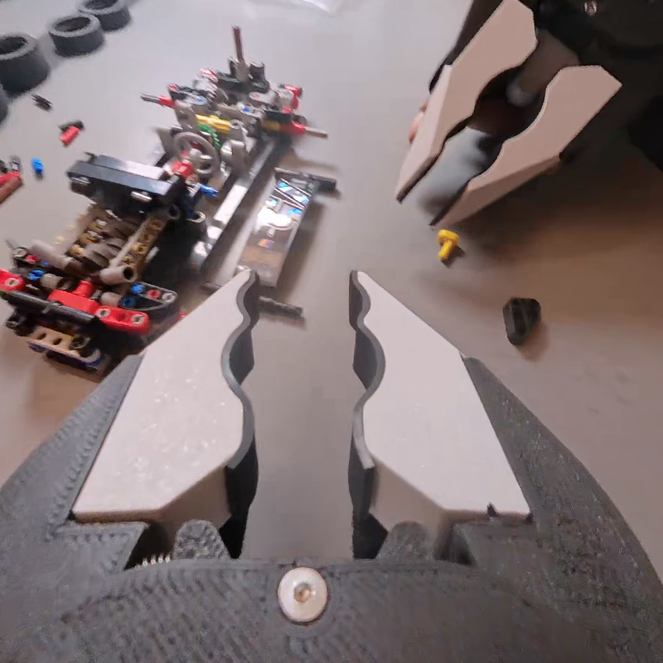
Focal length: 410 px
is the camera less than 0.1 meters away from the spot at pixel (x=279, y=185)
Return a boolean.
False

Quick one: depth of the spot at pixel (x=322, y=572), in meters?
Approximately 0.054 meters

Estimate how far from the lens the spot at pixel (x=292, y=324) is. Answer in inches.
Approximately 8.1 inches

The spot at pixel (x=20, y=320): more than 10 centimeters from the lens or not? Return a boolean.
True

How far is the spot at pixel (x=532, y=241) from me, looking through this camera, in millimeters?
Approximately 244 millimeters

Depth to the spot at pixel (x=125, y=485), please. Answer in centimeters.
Approximately 6.5 centimeters

